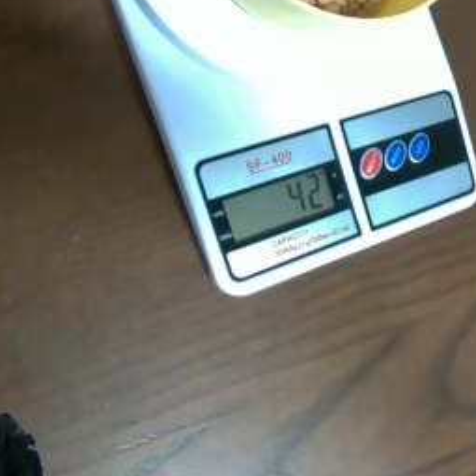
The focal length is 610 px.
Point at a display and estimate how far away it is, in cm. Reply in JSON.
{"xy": [294, 198], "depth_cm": 27.9}
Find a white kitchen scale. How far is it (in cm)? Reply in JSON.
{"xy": [310, 118], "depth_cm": 28.2}
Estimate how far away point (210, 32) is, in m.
0.252
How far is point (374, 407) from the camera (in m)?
0.303
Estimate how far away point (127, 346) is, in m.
0.262
